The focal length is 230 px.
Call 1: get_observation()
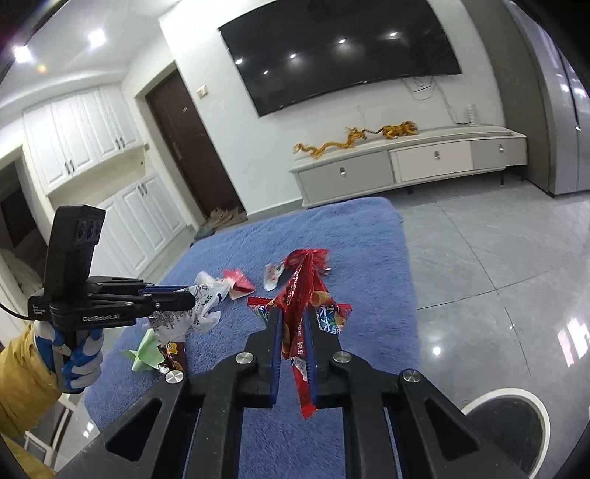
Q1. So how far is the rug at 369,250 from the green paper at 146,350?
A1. 37.6 cm

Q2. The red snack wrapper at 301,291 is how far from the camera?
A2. 12.8 cm

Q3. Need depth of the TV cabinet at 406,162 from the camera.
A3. 118.0 cm

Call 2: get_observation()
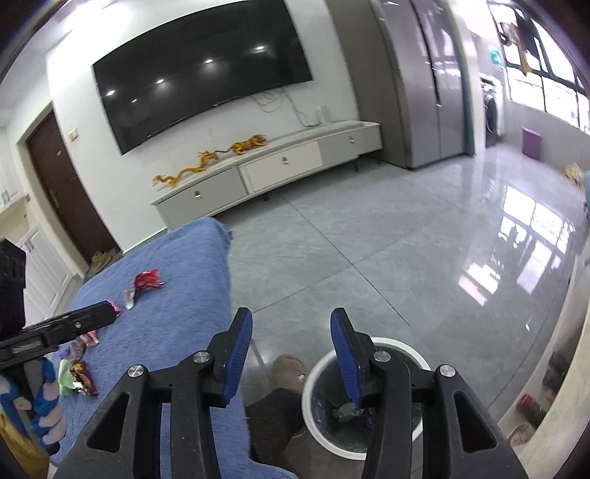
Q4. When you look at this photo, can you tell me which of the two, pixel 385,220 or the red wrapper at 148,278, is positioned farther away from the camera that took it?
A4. pixel 385,220

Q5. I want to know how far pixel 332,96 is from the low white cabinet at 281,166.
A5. 84.2 cm

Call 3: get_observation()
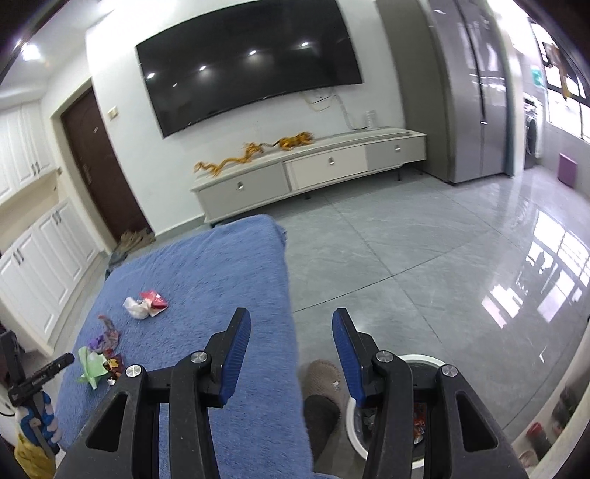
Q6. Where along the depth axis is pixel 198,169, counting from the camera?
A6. 139.6 cm

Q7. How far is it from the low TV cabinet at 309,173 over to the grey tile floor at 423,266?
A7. 95.7 cm

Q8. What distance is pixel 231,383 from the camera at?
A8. 7.7 cm

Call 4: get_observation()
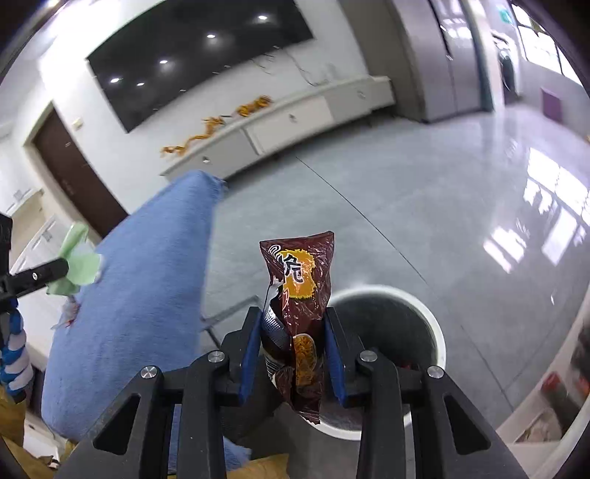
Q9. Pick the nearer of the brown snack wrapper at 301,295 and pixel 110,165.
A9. the brown snack wrapper at 301,295

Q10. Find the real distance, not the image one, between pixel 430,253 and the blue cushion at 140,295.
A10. 76.3 cm

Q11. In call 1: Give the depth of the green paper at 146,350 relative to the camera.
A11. 27.4 cm

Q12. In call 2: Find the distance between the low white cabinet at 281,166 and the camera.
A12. 148.9 cm

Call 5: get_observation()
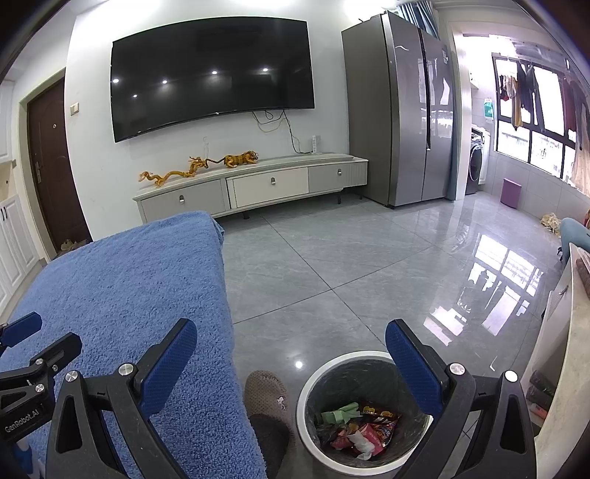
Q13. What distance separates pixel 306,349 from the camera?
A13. 71.4 cm

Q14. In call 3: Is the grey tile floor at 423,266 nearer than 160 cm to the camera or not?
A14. yes

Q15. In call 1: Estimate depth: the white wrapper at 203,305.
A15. 20.6 cm

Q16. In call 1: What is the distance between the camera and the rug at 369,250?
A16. 32.5 cm

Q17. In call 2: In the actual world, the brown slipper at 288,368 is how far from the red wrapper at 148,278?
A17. 45.3 cm

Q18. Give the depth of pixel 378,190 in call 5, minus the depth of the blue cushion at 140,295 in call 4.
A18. 153.1 cm

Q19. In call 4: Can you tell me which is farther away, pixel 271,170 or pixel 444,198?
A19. pixel 271,170

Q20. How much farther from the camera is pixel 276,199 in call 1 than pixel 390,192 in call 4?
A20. 91.5 cm

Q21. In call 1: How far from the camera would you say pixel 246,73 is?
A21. 115.7 cm

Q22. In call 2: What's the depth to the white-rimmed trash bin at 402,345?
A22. 38.5 cm

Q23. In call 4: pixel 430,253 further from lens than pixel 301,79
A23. no

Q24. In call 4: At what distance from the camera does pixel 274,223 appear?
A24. 105.2 cm

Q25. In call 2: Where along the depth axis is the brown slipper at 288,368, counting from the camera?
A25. 60.4 cm

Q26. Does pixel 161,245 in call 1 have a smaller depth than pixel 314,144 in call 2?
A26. no

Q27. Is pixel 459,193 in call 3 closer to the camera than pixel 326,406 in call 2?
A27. no

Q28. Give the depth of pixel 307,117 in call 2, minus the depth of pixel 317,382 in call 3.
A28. 102.3 cm

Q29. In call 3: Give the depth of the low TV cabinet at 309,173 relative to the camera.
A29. 146.6 cm

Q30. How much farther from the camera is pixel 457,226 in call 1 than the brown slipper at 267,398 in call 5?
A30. 45.2 cm

